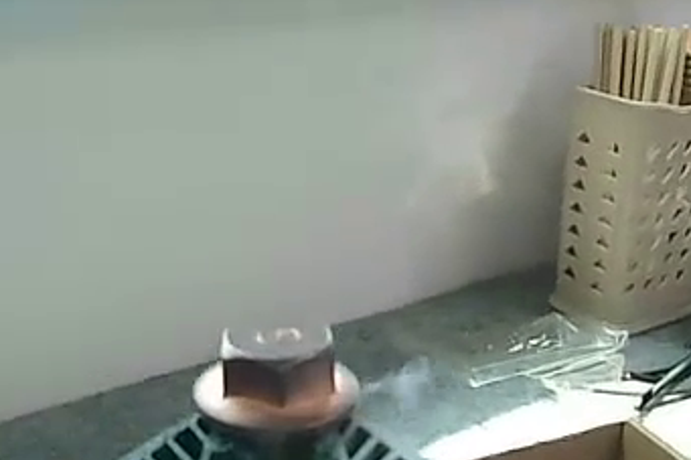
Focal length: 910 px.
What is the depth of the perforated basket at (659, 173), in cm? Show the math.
True size ≈ 15.3 cm
Edges: (656, 326), (682, 106)
Size in the image = √((682 - 656)² + (326 - 106)²) = 222 px
Depth = focal length · true size / size in the image = 910 · 15.3 / 222 = 62.7 cm
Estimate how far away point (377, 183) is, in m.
0.605
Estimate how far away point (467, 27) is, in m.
0.597
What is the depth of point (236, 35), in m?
0.511
